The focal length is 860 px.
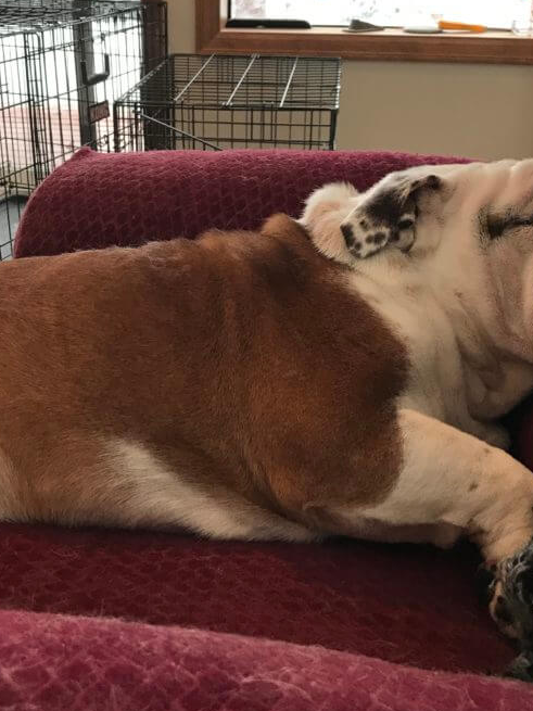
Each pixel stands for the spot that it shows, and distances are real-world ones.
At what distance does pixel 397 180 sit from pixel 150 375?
1.52ft

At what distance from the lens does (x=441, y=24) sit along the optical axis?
3.12 metres

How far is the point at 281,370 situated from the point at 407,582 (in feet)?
1.02

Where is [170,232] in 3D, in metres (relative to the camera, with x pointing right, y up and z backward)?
(-0.18, 0.23, -1.59)

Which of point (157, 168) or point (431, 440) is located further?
point (157, 168)

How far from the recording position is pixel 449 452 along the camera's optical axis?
1101 millimetres

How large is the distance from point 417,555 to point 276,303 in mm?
388

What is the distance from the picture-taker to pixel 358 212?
1278 mm

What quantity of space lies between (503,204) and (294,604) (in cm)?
64

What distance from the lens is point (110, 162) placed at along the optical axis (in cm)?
168

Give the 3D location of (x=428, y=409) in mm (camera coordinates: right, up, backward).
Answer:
(225, -74, -1227)

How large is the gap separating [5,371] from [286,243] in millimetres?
459

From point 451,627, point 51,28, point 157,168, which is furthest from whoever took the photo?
point 51,28

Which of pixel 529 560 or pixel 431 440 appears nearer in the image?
pixel 529 560

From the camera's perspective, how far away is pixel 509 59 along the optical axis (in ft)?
9.95

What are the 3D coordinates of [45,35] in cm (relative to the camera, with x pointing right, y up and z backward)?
(-78, 113, -296)

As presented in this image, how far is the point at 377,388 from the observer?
3.81ft

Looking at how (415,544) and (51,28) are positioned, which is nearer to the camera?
(415,544)

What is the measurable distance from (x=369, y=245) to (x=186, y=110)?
6.16 ft

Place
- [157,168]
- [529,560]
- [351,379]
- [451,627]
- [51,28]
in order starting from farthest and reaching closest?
[51,28] → [157,168] → [351,379] → [451,627] → [529,560]

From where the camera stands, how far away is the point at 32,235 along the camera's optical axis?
5.35 ft

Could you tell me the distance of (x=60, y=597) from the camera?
3.35 ft

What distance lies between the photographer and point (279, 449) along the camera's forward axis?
116 centimetres
